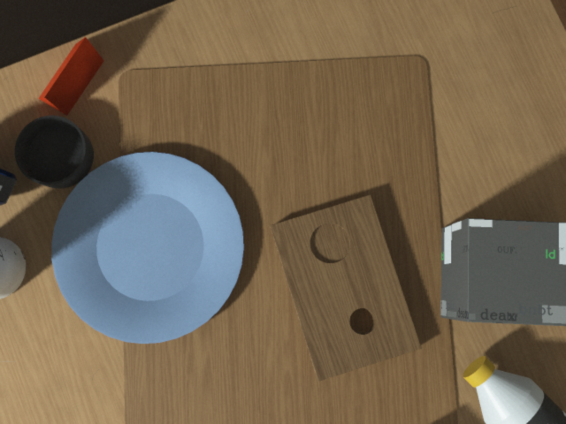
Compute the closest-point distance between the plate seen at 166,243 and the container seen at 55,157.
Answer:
about 6mm
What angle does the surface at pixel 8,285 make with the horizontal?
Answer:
about 90 deg
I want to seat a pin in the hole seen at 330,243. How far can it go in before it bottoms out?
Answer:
about 5mm
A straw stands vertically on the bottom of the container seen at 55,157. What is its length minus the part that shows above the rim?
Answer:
about 26mm
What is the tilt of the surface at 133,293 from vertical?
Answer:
about 89 deg
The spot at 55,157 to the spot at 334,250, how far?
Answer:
about 317mm
